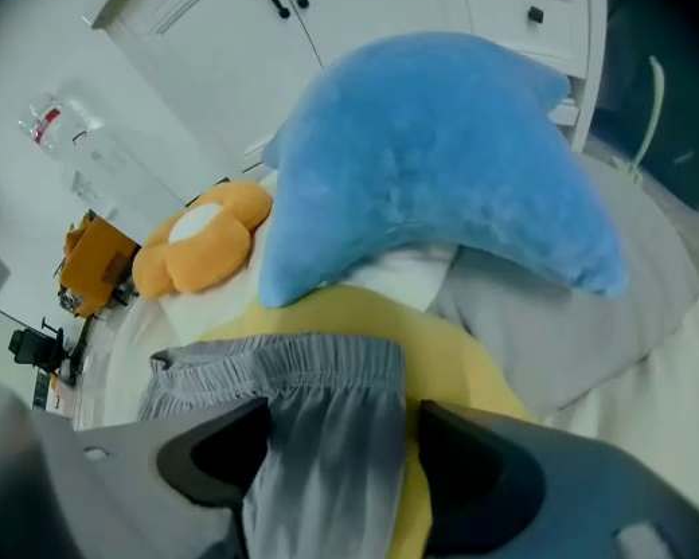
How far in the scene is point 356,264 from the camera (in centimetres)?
17.2

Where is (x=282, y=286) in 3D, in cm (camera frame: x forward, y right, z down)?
(15.4, -5.2, 0.5)

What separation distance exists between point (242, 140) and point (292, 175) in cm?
43.6

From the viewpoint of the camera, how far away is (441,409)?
0.223ft

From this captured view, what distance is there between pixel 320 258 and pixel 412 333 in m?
0.080

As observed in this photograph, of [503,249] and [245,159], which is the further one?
[245,159]

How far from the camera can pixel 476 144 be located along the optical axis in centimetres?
8.1

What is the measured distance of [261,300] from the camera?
0.167 meters

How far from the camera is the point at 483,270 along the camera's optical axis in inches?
5.51

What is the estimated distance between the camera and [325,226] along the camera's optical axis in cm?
13.1

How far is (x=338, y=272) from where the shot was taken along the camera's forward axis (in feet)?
0.523

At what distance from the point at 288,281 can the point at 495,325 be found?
15.0 cm

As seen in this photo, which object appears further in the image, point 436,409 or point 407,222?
point 407,222

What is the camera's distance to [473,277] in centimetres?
14.3

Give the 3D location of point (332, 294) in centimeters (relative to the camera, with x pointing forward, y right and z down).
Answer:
(15.4, -1.3, 1.2)

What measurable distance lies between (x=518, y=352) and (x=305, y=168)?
175mm

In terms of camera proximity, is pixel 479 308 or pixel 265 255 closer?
pixel 479 308
